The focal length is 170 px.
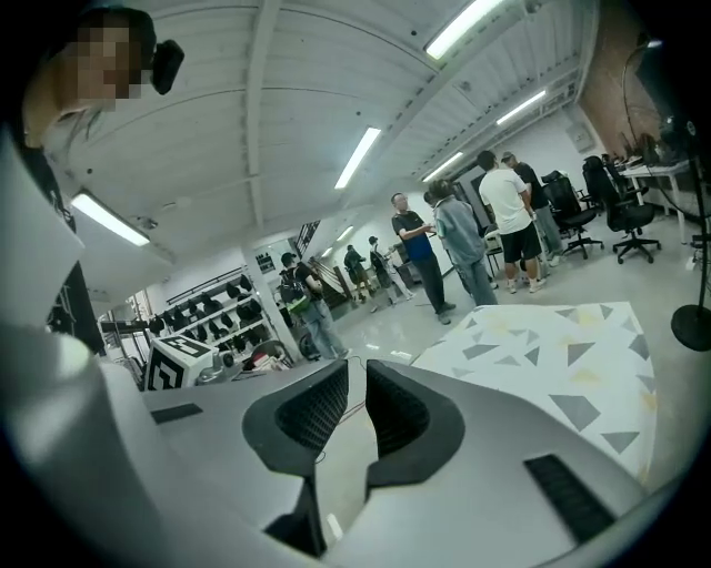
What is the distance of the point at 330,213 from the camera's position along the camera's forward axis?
12.712 feet

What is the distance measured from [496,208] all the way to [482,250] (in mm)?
596

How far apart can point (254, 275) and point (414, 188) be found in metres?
4.509

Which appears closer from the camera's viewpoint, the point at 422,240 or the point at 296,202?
the point at 422,240

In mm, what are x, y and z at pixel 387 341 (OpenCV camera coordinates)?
(425, 903, 2317)

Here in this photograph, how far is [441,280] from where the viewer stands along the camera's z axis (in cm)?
217.5

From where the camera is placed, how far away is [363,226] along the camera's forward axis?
4.968 m

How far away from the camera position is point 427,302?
2955 mm

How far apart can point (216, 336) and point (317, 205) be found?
3.334 meters

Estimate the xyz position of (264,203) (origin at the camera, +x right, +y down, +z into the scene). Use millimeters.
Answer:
(-1674, -1356, 2683)

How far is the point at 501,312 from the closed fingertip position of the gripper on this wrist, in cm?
76.1

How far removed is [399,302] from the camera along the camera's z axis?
148.96 inches

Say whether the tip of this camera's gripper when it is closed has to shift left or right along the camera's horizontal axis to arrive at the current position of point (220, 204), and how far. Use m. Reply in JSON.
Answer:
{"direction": "left", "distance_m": 2.085}

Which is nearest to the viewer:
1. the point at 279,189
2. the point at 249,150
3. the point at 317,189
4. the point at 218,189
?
the point at 249,150

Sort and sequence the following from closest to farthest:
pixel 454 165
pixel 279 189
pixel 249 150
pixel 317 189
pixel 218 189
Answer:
1. pixel 249 150
2. pixel 218 189
3. pixel 279 189
4. pixel 317 189
5. pixel 454 165

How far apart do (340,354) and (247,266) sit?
7.813 feet

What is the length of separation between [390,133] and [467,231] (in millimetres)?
2090

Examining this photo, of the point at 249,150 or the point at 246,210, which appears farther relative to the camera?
the point at 246,210

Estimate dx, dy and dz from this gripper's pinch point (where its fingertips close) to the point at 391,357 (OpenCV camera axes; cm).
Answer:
(40.6, 88.1, 174.4)

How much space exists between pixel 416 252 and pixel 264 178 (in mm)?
2409

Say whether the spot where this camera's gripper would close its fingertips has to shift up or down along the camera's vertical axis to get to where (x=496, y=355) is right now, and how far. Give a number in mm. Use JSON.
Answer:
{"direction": "down", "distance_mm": 181}

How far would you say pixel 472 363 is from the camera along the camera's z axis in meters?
0.429

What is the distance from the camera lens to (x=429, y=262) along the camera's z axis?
2.108m

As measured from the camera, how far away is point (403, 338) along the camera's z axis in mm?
2146

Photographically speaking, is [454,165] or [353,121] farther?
[454,165]

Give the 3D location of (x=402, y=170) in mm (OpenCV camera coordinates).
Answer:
(1143, -2743, 3773)

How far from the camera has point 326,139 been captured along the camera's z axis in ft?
6.262
